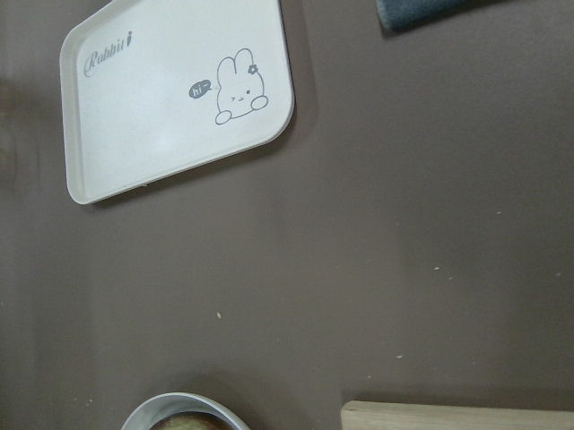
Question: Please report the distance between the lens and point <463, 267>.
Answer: 11 inches from the camera.

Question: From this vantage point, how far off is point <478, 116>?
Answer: Roughly 11 inches from the viewpoint.

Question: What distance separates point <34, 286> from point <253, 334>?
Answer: Close to 14 inches.

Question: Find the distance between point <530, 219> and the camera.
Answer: Roughly 10 inches.

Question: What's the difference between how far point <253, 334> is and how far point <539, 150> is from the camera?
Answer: Looks like 4 inches.

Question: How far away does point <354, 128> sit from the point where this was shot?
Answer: Approximately 13 inches.

